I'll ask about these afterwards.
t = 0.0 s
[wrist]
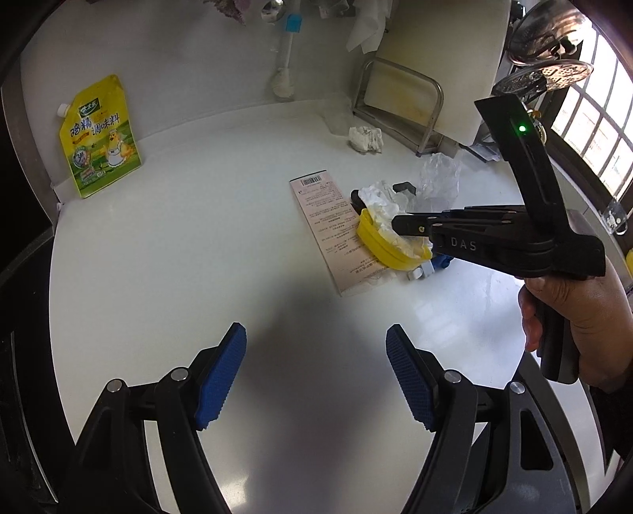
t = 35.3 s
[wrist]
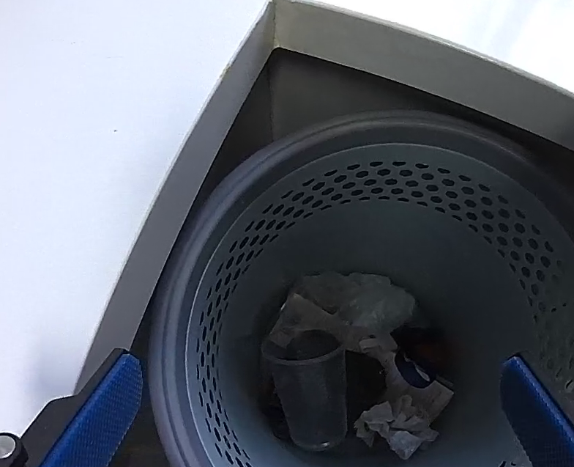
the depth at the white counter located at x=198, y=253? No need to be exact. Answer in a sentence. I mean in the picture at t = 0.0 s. Seen from the camera, the white counter located at x=198, y=253 lies at a depth of 9in.
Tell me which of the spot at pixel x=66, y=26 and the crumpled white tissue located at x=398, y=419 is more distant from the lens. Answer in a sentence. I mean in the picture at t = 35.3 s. Measured from the camera, the farther of the spot at pixel x=66, y=26 and the crumpled white tissue located at x=398, y=419 is the crumpled white tissue located at x=398, y=419.
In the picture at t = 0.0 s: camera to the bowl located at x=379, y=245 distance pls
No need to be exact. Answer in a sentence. Measured from the camera, the bowl located at x=379, y=245 is 8in away.
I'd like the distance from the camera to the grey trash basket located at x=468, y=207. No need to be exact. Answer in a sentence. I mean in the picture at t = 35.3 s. Measured from the camera, the grey trash basket located at x=468, y=207 is 11in away.
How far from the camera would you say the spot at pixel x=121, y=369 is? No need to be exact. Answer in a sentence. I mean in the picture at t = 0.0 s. The distance from the camera to the spot at pixel x=121, y=369 is 6in.
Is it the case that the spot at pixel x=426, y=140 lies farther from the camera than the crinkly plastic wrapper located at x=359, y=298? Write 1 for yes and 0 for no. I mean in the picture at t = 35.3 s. 0
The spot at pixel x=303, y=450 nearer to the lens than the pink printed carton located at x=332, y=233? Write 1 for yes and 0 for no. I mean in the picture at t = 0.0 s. 1
